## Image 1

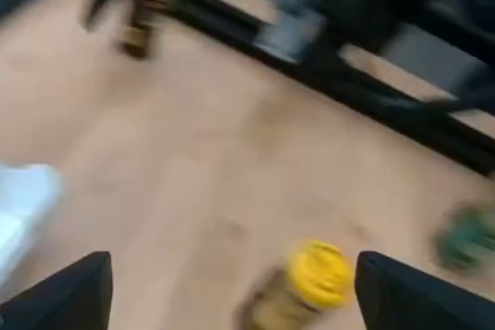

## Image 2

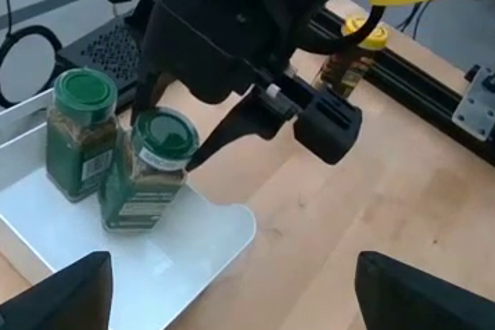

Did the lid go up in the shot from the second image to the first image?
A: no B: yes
A
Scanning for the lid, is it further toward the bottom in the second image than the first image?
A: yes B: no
B
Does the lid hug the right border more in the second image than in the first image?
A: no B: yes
A
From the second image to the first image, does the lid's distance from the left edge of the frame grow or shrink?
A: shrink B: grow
B
